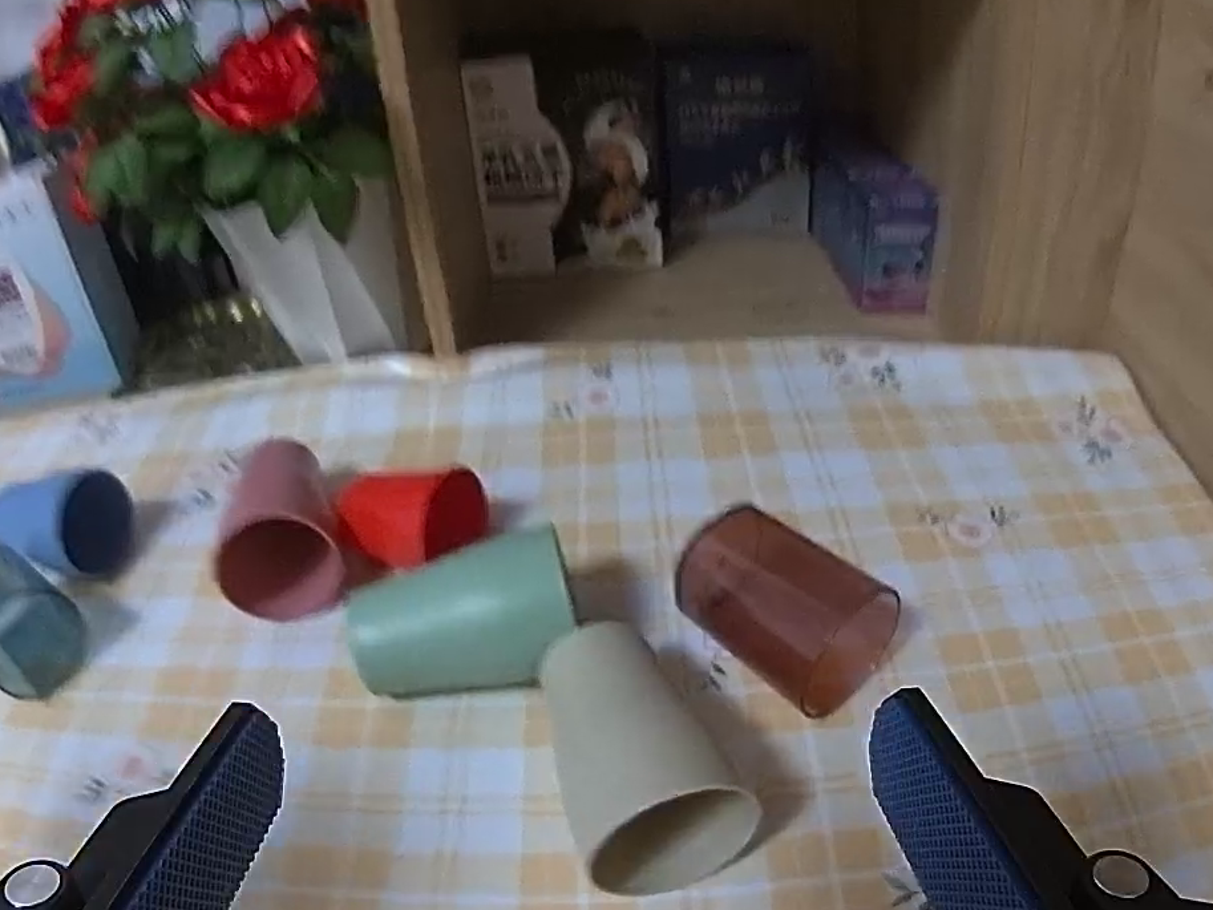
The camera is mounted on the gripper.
- If the photo were a map with north at the top, would the beige cup at pixel (622, 722) be south of the blue cup at pixel (68, 524)?
- Yes
- Pick the item nearer the photo's left edge: the beige cup at pixel (622, 722) or the blue cup at pixel (68, 524)?
- The blue cup
- If I tell someone standing where the camera is to look left of the blue cup at pixel (68, 524) to find the beige cup at pixel (622, 722), is that correct advice?
- No
- If a crop mistakenly cut the pink cup at pixel (275, 566) out of the photo, which half was removed, left or right?
- Left
- Suppose the image is rotated so its right edge becomes the top edge. Would the green cup at pixel (474, 621) be below or above the pink cup at pixel (275, 566)?
- Above
